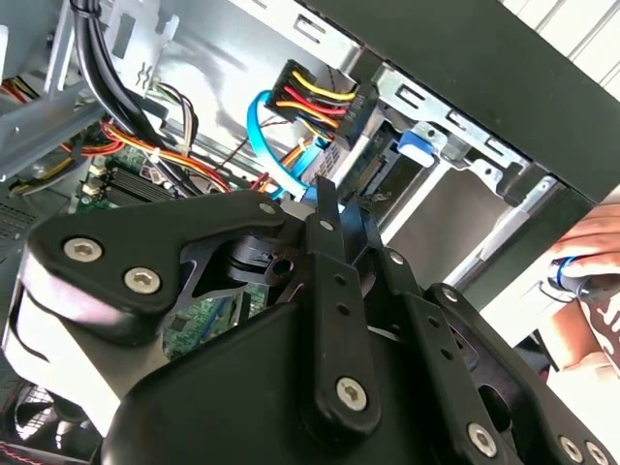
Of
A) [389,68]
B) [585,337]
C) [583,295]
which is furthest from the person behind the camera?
[585,337]

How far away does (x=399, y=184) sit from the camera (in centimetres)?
19.3

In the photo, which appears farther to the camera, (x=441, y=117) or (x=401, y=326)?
(x=441, y=117)

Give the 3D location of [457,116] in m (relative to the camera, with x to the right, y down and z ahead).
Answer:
(0.062, -0.047, 0.159)

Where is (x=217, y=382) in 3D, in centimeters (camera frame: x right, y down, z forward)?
(-1.5, 2.5, 6.3)

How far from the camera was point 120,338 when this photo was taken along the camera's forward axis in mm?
68

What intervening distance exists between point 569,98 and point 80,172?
0.36 metres

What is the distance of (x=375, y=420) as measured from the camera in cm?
6.2

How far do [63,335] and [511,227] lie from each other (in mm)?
190

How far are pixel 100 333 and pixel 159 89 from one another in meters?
0.25

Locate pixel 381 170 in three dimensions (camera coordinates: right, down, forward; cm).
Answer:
(3.6, -2.9, 19.0)

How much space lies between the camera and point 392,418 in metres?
0.07

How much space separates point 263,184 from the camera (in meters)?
0.28

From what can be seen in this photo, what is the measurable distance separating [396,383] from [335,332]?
0.02 metres

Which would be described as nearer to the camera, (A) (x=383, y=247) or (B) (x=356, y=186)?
(A) (x=383, y=247)

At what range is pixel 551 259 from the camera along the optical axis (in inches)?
15.35

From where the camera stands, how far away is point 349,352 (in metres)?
0.07

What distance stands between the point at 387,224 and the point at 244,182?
7.28 inches

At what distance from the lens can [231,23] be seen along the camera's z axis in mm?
288

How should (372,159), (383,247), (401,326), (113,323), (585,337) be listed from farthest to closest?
(585,337), (372,159), (383,247), (401,326), (113,323)

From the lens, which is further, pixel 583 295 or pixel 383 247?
pixel 583 295

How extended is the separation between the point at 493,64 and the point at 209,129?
24.6cm

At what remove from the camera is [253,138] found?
0.18 m
